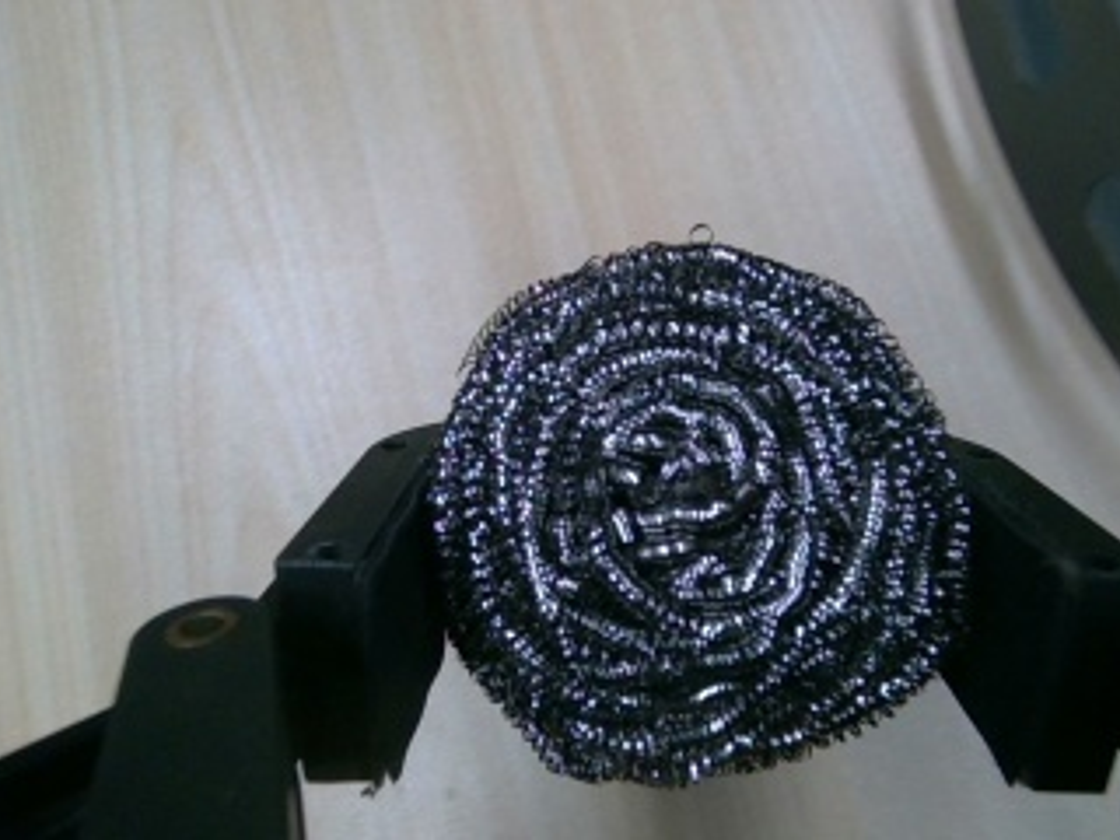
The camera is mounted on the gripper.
will need to grip the round steel wool scourer, how wide is it
Answer: 50 millimeters
Where along the depth axis is the round steel wool scourer, counting from the camera?
Answer: 70 millimeters
